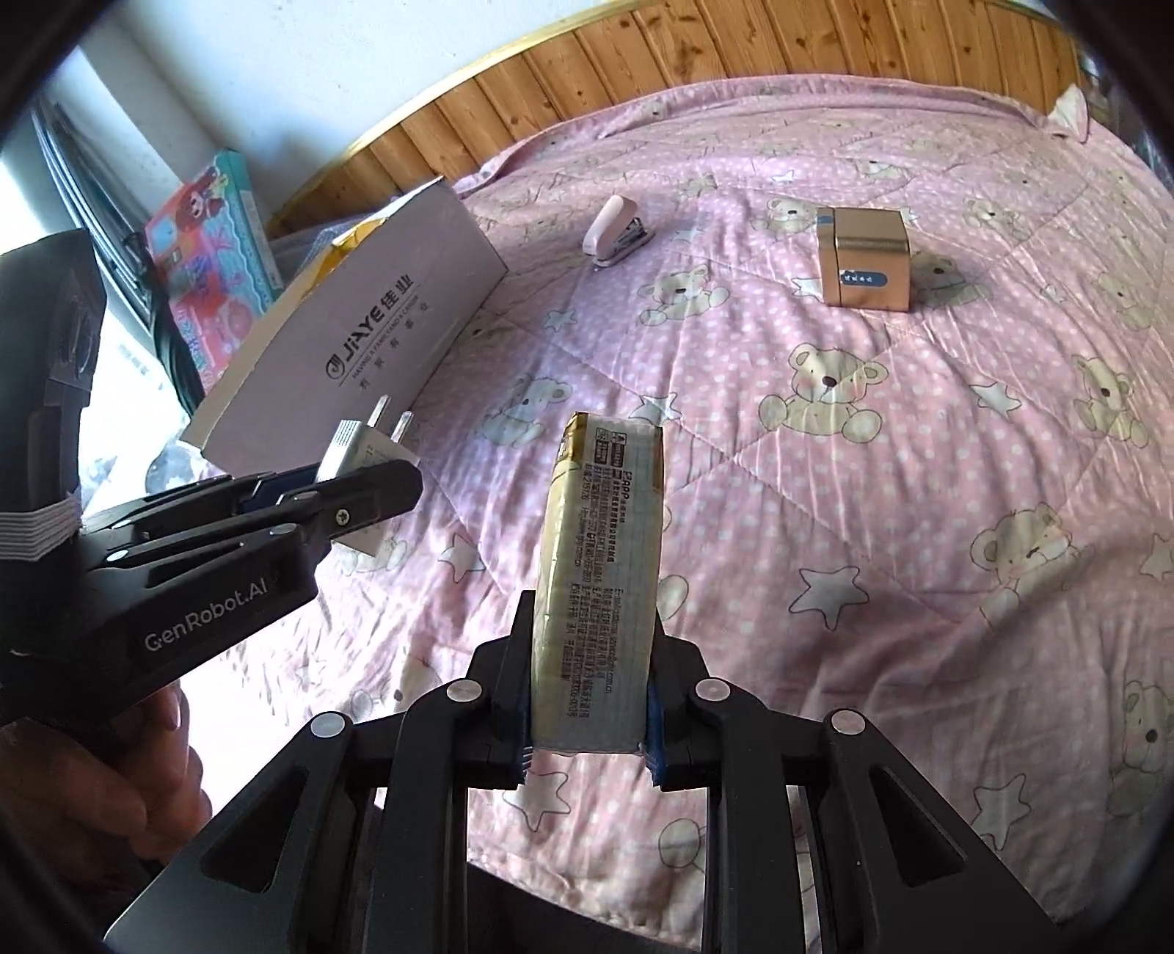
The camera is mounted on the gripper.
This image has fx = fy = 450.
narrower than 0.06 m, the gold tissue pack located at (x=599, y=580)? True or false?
True
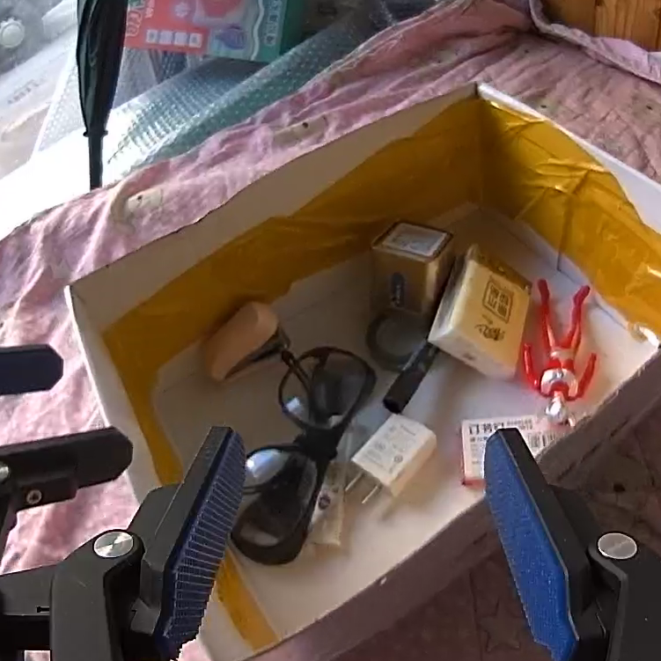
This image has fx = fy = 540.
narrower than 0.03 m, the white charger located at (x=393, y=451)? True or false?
False
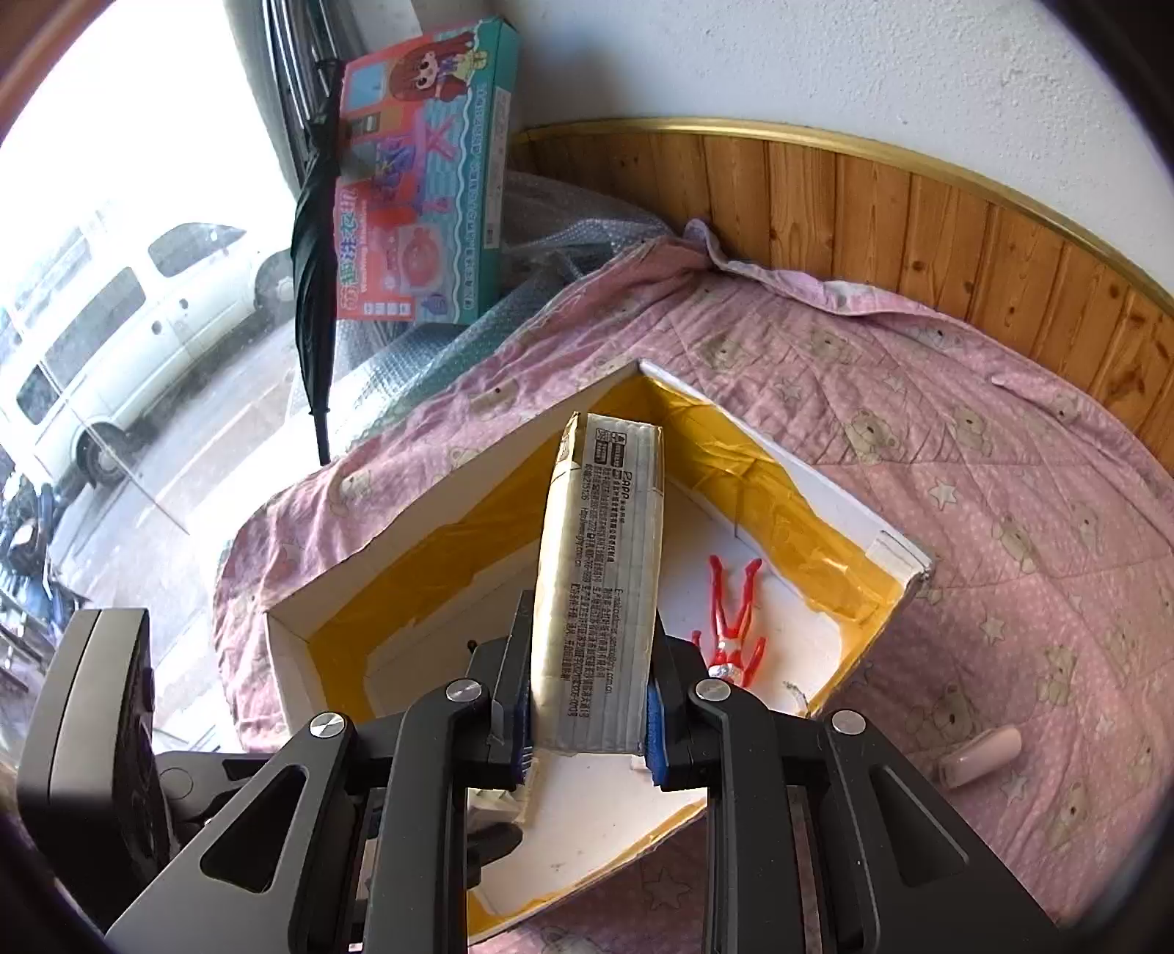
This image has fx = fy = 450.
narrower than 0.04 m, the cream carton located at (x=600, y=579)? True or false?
True
